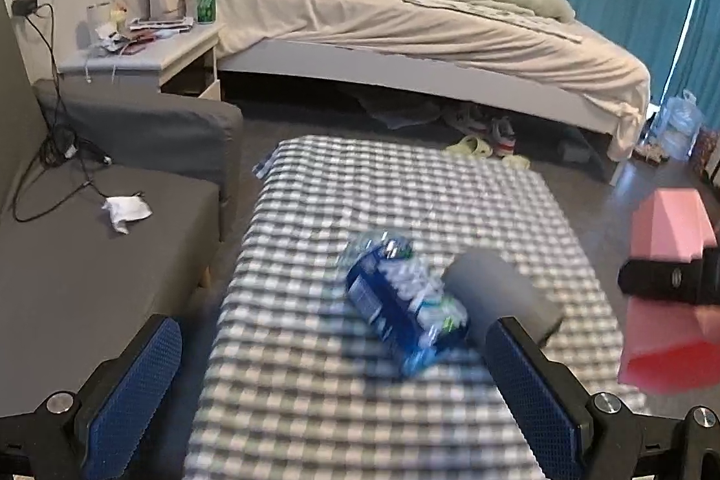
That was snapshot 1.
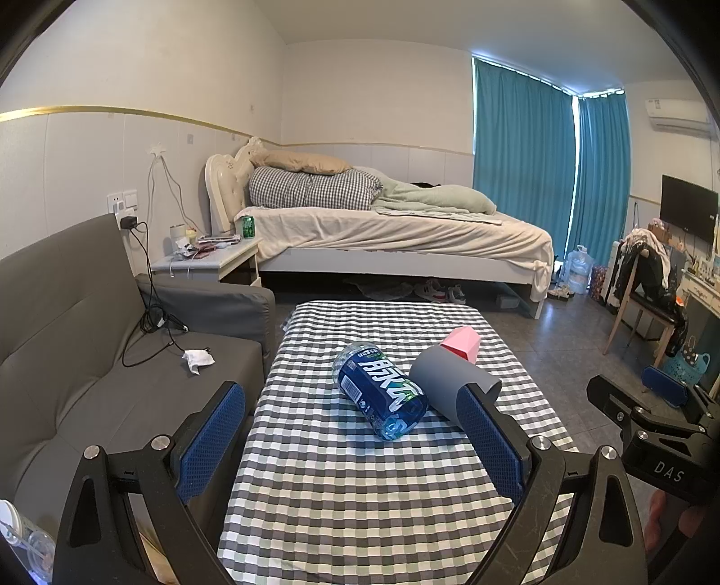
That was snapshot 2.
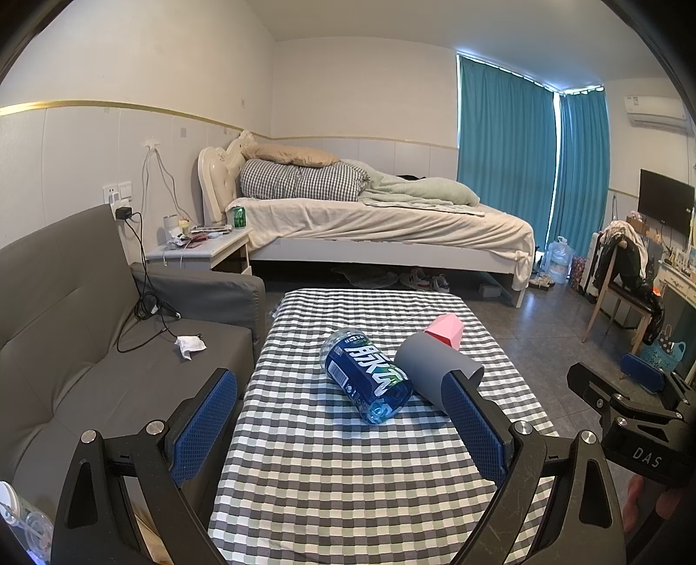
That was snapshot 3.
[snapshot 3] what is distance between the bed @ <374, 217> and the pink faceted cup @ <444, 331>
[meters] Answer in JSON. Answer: {"result_m": 1.208}
